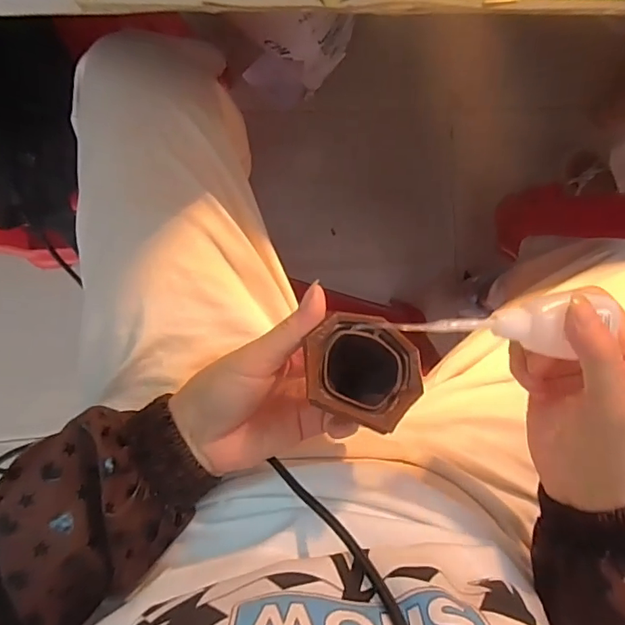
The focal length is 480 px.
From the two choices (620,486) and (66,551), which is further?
(66,551)

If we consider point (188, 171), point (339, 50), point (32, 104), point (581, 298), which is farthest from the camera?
point (339, 50)

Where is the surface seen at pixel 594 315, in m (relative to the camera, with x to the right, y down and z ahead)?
(0.138, 0.001, 0.225)

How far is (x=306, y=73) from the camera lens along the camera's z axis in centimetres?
85.8

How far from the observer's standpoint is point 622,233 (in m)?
0.67

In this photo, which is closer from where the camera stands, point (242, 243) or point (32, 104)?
point (242, 243)

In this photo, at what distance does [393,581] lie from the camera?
21.8 cm

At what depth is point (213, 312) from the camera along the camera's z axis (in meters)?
0.34

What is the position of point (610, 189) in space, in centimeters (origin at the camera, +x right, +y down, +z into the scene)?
(50.3, -20.7, 75.5)

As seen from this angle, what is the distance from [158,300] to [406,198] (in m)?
0.74

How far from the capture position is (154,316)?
32.6 cm

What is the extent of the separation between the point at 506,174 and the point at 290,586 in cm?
96.2

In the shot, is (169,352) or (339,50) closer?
(169,352)

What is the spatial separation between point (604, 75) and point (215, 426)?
3.326 feet

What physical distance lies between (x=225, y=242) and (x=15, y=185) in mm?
224

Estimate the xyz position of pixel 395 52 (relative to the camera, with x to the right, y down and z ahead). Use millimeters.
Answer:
(154, -478, 848)

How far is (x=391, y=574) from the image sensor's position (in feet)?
0.73

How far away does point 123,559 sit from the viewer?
0.28 meters

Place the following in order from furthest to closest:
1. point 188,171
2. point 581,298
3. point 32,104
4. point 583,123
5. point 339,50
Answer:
point 583,123, point 339,50, point 32,104, point 188,171, point 581,298

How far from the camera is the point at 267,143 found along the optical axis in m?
0.92

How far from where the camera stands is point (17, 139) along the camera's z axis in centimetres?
43.7

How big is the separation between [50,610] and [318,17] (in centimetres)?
78.7

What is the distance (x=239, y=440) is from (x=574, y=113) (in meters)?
0.99
